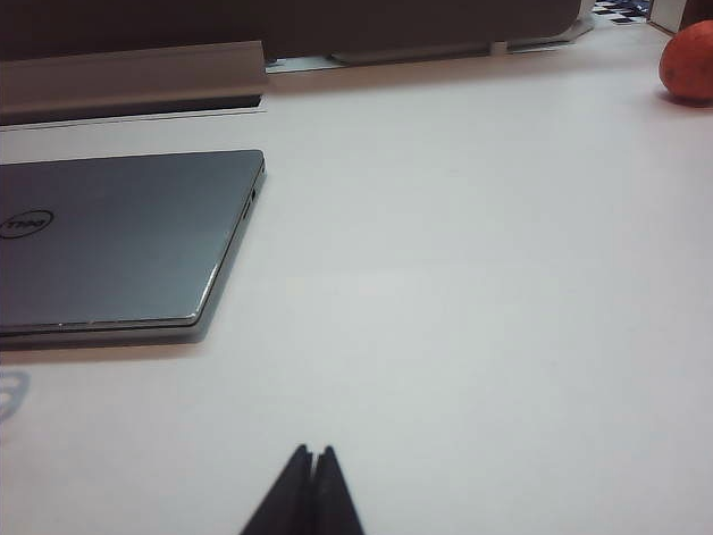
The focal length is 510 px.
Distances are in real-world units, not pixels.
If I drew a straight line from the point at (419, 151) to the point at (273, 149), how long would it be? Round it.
6 inches

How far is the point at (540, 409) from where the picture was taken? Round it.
10 inches

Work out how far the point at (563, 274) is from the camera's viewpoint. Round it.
13 inches

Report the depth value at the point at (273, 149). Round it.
21 inches

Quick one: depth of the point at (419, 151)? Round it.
19 inches

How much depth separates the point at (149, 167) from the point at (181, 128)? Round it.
5 inches

